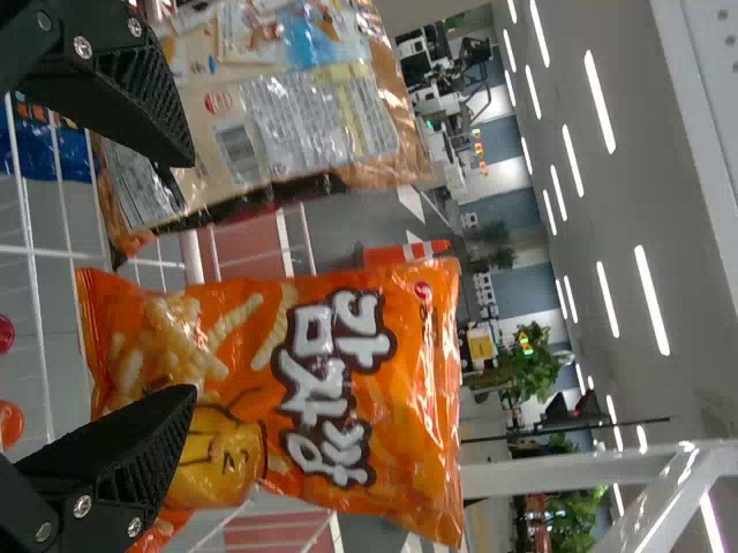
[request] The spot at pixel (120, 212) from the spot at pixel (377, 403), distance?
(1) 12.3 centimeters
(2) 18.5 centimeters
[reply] (2)
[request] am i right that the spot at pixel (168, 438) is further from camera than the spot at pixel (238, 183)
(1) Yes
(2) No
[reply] (2)
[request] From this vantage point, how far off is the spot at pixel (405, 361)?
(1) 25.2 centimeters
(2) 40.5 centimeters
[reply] (1)
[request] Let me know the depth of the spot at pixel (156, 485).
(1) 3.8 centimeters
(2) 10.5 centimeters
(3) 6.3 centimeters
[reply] (2)
